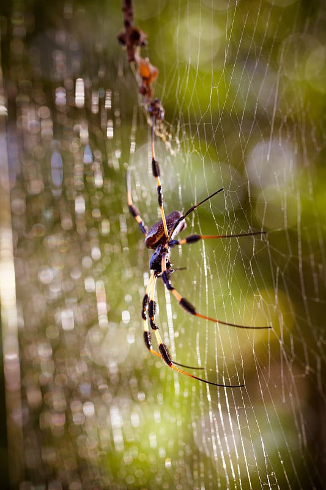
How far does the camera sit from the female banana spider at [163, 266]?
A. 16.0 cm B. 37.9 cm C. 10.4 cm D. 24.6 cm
A
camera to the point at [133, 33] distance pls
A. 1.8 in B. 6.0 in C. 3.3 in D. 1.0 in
B
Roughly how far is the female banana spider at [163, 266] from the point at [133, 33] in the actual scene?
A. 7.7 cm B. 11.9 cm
A
